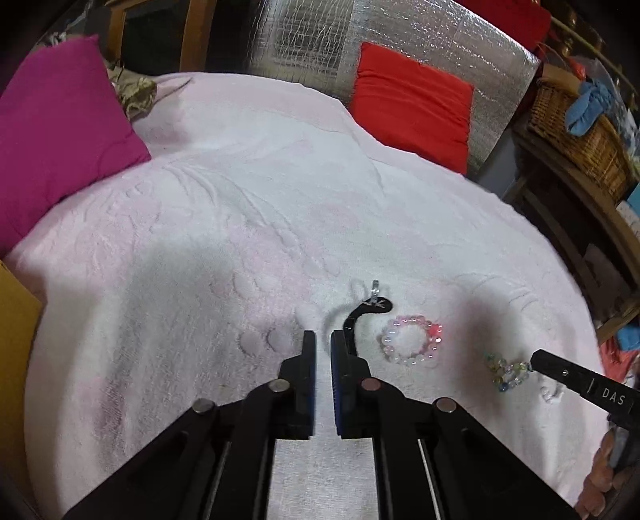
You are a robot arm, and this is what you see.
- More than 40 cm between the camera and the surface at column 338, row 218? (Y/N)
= N
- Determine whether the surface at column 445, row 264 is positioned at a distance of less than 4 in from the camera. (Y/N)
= N
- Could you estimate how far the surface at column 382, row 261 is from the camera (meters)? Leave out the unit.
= 0.219
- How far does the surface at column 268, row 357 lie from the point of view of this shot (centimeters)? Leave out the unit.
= 14.6
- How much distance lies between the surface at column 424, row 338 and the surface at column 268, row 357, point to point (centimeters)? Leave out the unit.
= 12.0
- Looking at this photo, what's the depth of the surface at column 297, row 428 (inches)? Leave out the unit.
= 2.5
